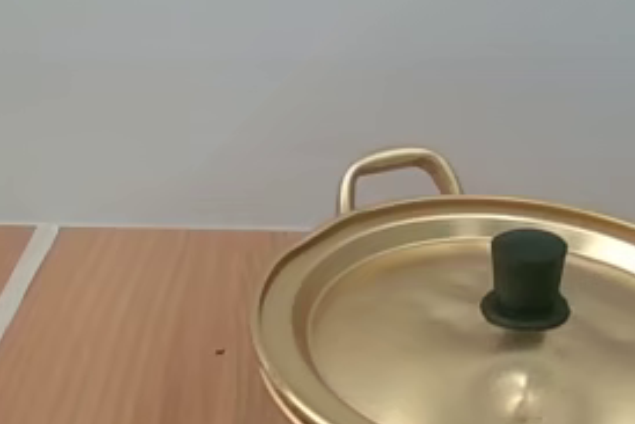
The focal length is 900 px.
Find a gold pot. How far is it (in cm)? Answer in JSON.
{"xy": [536, 392], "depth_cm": 25.8}
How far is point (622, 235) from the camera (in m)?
0.343
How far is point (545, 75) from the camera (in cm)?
45.7
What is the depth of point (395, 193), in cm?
49.0
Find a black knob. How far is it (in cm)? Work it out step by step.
Pixel: (527, 300)
Endpoints: (524, 230), (524, 330)
Size in pixels = 330 - 230 = 100 px
Actual size ≈ 3.1 cm
Distance = focal length · actual size / size in pixels = 900 · 3.1 / 100 = 27.9 cm
